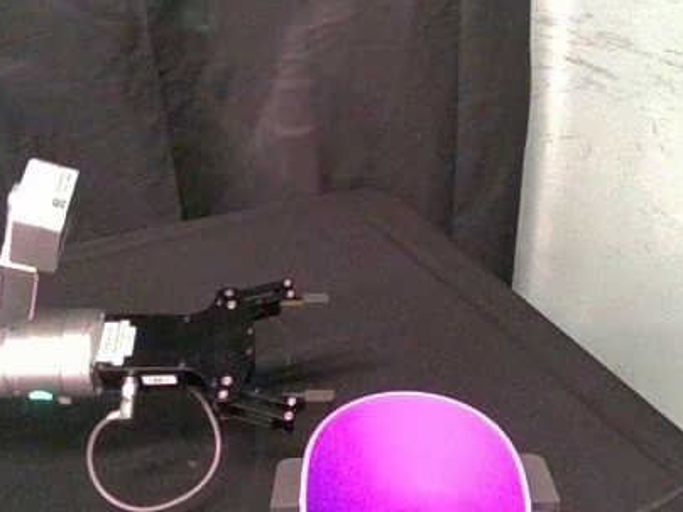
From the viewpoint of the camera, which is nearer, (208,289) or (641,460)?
(641,460)

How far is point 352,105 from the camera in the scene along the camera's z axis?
0.88 meters

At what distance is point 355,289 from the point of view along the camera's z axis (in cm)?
70.1

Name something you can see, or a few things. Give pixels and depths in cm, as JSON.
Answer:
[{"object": "purple cup", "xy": [416, 502], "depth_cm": 17.0}]

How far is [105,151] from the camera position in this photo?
78.6cm

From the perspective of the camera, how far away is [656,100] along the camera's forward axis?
2.639 ft

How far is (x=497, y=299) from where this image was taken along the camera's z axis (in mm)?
675

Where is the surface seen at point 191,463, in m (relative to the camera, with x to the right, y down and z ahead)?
(-0.111, 0.154, 0.493)

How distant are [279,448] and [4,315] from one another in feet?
0.73

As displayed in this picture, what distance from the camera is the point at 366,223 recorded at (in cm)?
83.7

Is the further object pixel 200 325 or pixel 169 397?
pixel 169 397

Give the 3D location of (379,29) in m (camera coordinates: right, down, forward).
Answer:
(0.048, -0.283, 0.836)

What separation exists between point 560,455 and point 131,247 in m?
0.54

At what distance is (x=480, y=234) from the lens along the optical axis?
1018 mm

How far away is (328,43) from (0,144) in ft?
1.30

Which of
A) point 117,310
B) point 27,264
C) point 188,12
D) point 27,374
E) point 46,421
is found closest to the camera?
point 27,264

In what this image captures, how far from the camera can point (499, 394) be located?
552 millimetres

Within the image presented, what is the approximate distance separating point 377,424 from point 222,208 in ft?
2.49
